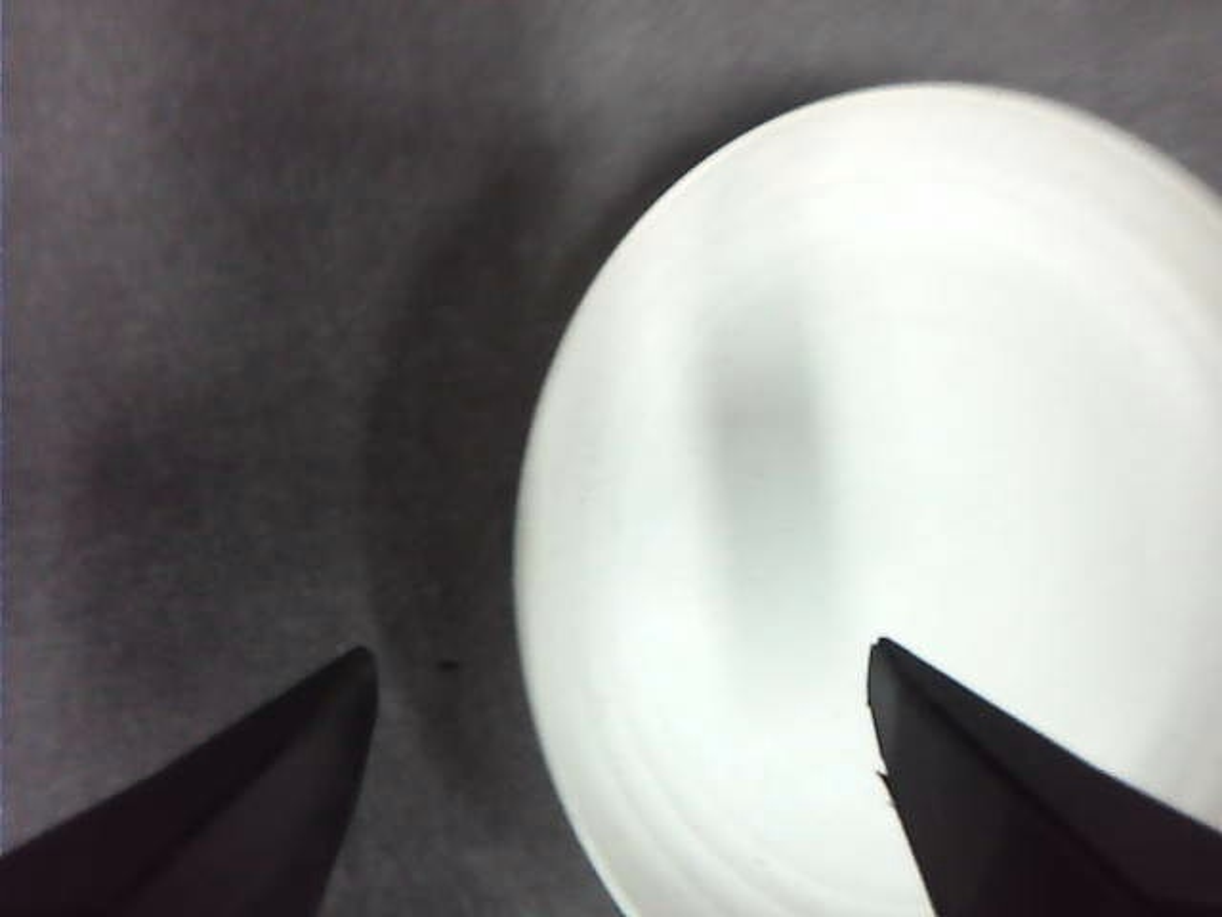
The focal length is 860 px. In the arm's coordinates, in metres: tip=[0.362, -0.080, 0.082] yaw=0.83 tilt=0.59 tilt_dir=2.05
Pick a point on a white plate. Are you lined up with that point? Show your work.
White plate: pixel (888, 381)
Going straight down, the gripper lands at: (582, 658)
Gap right in the image ≈ 0.074 m
Gap up in the image ≈ 0.062 m
Image right, in the arm's axes = (cos(yaw), sin(yaw)) = (cos(0.83), sin(0.83)) = (0.675, 0.738)
Image up, in the arm's axes = (-sin(yaw), cos(yaw)) = (-0.738, 0.675)
Move = gap right · image right + gap up · image up = 0.074 · (0.675, 0.738) + 0.062 · (-0.738, 0.675) = (0.004, 0.096) m
Goal = tip + move = (0.362, -0.080) + (0.004, 0.096) = (0.366, 0.016) m
Distance to move = √(0.004² + 0.096²) = 0.096 m
Lined up (within 0.02 m)? 0.096 ≥ 0.02, so no
